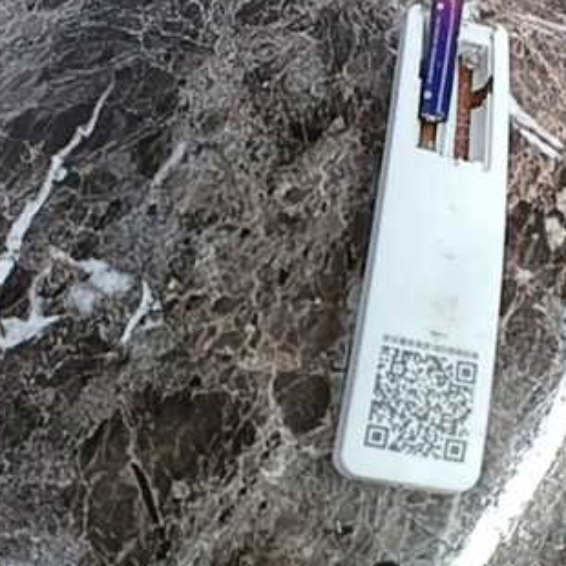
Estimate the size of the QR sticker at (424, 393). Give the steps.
Real size ≈ 2.6 cm
Edge pixels: (413, 453), (432, 351)
Size in the image = √((432 − 413)² + (453 − 351)²) = 104 px
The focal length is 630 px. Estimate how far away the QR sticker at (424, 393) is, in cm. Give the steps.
Distance from the camera = focal length × real size ÷ size in the image = 630 × 2.6 ÷ 104 = 15.8 cm
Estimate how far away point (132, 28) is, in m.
0.21
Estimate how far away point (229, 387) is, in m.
0.17
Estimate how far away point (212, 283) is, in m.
0.18
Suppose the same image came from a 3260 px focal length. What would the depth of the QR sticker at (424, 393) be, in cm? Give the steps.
Distance from the camera = focal length × real size ÷ size in the image = 3260 × 2.6 ÷ 104 = 81.5 cm
